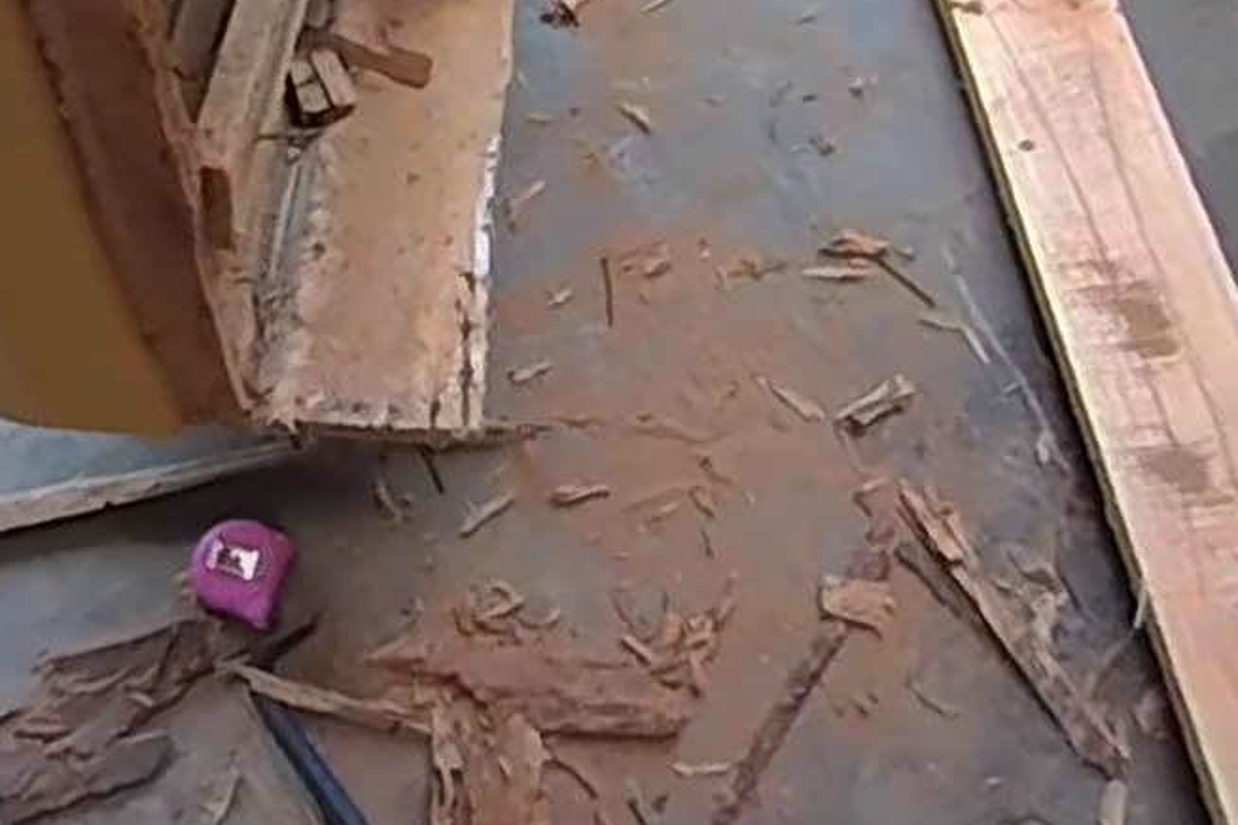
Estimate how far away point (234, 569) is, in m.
0.837
